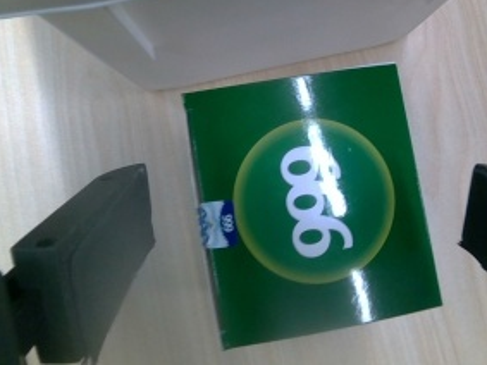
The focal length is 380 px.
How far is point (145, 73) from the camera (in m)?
0.163
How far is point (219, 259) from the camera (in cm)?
12.2
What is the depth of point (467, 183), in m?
0.201
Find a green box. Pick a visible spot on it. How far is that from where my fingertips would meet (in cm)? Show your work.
Where the fingertips would meet: at (304, 179), depth ≈ 11.2 cm
Green box: at (314, 226), depth ≈ 12.3 cm
Forward = object depth - fingertip depth = 12.3 - 11.2 = 1.1 cm
Right of the fingertips ≈ 0.4 cm
Down from the fingertips ≈ 1.6 cm
Total distance = sqrt(forward^2 + right^2 + down^2) = sqrt(1.1^2 + 0.4^2 + 1.6^2) = 2.0 cm
